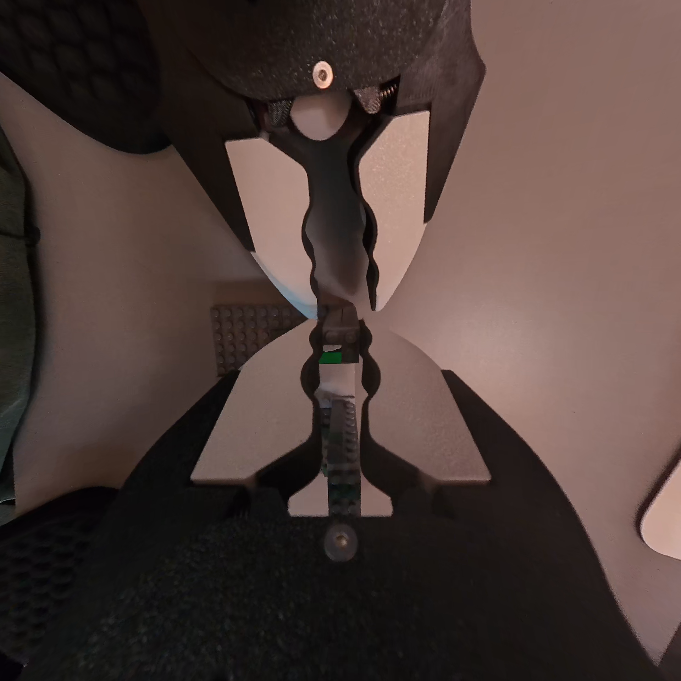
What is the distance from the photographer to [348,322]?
0.135 metres

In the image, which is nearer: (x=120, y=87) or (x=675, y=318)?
(x=120, y=87)

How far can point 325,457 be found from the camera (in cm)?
17.4

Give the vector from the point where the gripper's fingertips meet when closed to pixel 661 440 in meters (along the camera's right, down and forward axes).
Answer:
(0.233, 0.081, 0.064)

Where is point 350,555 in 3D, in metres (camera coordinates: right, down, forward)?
(0.002, 0.037, 0.049)

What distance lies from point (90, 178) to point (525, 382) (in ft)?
1.047

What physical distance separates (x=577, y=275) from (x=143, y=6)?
238 millimetres

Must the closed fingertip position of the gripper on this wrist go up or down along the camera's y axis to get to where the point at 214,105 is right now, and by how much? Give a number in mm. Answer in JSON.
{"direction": "up", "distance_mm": 64}

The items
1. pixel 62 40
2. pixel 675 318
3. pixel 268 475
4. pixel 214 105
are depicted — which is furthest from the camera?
pixel 675 318

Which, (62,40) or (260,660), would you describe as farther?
(62,40)

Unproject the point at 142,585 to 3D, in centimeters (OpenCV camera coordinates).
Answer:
(-3.1, 3.8, 4.4)

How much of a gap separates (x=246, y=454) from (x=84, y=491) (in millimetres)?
255

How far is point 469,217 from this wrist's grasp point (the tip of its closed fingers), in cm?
11.3

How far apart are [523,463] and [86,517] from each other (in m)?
0.292

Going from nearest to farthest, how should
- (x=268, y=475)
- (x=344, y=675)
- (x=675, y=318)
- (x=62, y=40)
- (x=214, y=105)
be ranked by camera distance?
1. (x=344, y=675)
2. (x=268, y=475)
3. (x=214, y=105)
4. (x=62, y=40)
5. (x=675, y=318)

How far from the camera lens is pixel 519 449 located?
0.229ft

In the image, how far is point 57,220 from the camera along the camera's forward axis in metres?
0.187

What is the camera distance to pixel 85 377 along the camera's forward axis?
0.687 ft

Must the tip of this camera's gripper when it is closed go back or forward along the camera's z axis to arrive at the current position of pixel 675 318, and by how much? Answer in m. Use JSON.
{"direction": "forward", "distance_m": 0.046}

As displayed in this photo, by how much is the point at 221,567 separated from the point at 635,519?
0.321 metres

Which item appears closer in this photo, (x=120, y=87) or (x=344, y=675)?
(x=344, y=675)

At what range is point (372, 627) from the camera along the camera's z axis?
41 mm

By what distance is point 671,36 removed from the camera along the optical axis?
0.158 m

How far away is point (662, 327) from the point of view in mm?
191

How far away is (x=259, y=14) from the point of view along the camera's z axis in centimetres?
7.4

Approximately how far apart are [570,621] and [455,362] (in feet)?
0.553

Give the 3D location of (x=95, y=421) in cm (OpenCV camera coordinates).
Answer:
(-18.6, 6.2, 21.7)
